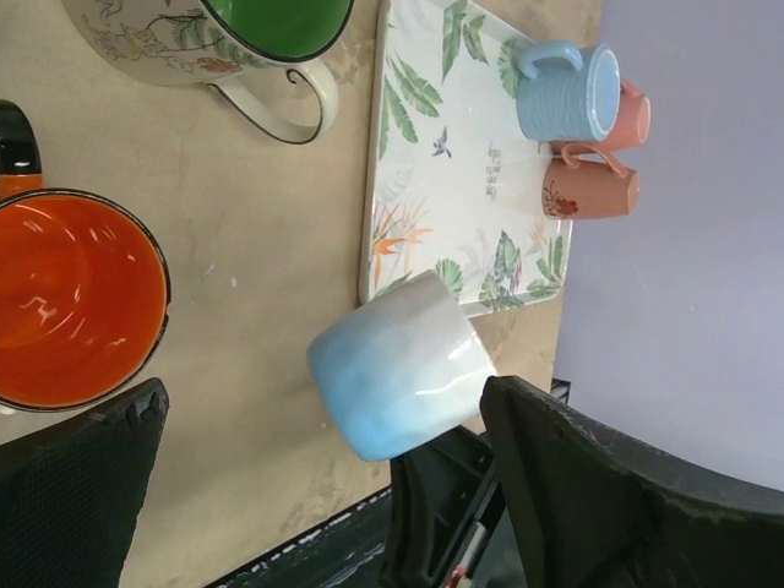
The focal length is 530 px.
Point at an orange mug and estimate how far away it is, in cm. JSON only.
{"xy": [36, 284], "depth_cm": 26.7}
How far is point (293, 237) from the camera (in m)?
0.398
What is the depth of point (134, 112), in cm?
29.4
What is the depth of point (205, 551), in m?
0.387
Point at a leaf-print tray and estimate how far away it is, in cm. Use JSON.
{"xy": [457, 223], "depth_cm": 55.3}
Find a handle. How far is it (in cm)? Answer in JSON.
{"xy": [281, 129], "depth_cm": 32.3}
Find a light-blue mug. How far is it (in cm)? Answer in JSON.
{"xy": [570, 74], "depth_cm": 55.3}
